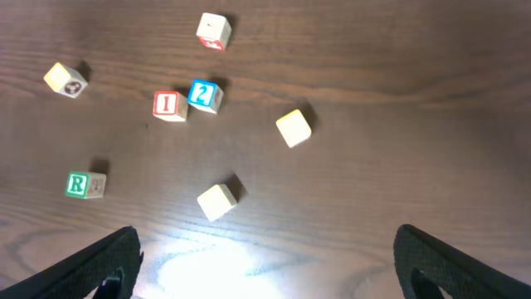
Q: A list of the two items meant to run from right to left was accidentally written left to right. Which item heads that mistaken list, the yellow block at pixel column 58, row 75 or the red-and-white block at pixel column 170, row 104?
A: the yellow block
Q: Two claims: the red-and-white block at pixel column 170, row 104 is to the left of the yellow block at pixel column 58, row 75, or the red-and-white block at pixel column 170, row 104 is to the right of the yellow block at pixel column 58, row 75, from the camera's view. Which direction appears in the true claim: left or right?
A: right
